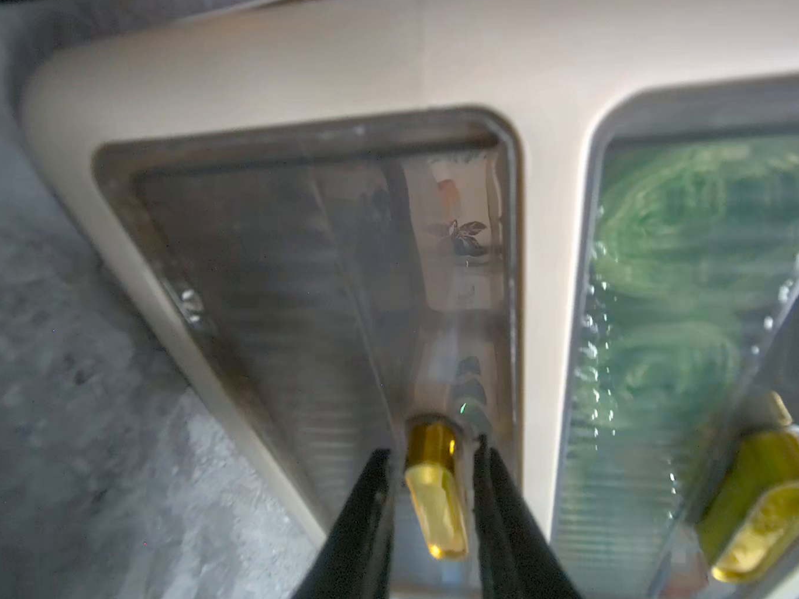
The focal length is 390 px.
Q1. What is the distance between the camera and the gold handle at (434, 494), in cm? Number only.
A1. 8.8

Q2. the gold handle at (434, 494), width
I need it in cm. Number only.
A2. 1.1

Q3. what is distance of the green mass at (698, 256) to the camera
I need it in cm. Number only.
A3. 6.5

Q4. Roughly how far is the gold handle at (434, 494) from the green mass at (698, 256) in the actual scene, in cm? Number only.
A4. 7.1

